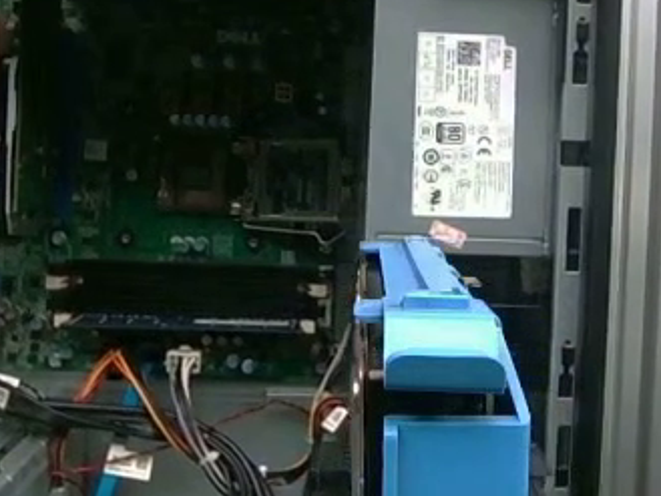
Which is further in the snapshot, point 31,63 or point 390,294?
point 31,63

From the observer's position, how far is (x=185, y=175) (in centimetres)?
47.3

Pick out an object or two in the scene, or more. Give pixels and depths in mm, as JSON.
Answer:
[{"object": "blue bracket", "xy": [447, 452], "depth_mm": 109}]

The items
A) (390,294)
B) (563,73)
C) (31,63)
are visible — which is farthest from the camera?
(31,63)

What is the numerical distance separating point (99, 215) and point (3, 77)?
10.4 centimetres

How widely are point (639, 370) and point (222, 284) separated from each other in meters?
0.27

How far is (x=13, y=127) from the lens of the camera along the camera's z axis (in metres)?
0.40

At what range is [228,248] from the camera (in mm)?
479

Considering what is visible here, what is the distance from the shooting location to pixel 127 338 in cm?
47.2

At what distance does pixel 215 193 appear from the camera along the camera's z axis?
18.68 inches

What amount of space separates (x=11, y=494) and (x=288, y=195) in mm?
208

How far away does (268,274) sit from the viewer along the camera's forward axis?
47.6 centimetres

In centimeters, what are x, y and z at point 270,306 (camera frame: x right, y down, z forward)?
(-3.5, 3.3, 47.3)

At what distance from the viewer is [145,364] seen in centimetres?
46.5

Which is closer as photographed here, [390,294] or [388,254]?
[390,294]

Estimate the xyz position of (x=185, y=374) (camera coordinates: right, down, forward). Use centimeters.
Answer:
(-7.9, 6.9, 45.4)

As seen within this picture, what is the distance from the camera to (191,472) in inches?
20.24

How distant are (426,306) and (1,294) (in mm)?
410
